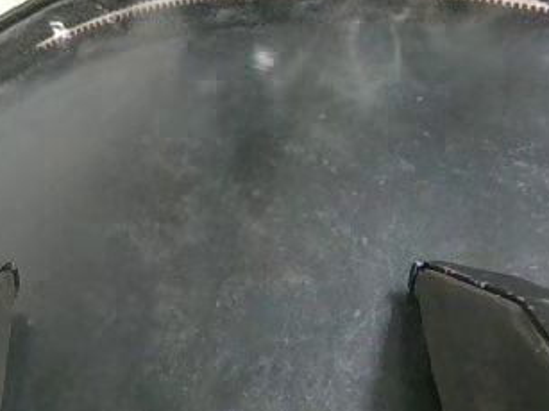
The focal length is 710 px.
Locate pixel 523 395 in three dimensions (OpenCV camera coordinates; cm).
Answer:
(2.6, 2.0, 7.8)

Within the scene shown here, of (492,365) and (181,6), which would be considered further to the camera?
(181,6)

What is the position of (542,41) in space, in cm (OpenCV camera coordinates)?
(5.1, -3.2, 14.8)

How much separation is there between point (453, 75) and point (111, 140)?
68 millimetres

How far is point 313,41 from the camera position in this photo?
155mm

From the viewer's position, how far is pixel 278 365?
10.5 centimetres

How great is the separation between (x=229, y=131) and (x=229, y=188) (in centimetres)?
1.5

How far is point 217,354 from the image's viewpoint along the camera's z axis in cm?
10.6

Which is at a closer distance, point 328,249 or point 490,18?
point 328,249

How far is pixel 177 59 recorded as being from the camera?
0.496ft

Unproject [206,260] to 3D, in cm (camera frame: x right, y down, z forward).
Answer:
(-1.1, 0.9, 11.6)

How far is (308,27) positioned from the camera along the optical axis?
157mm

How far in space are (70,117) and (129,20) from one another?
0.03 metres

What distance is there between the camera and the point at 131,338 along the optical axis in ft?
0.35

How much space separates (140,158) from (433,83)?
0.06 m

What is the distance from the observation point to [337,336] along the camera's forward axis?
0.354ft

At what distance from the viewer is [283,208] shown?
12.4 cm

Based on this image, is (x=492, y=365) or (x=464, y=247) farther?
(x=464, y=247)

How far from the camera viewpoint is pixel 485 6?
0.15 meters

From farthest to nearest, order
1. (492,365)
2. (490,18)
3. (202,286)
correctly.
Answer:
(490,18) > (202,286) > (492,365)

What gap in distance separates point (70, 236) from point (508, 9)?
9.9 centimetres

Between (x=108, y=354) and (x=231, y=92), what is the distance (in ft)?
0.20

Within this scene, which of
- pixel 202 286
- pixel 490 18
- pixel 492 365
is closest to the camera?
pixel 492 365
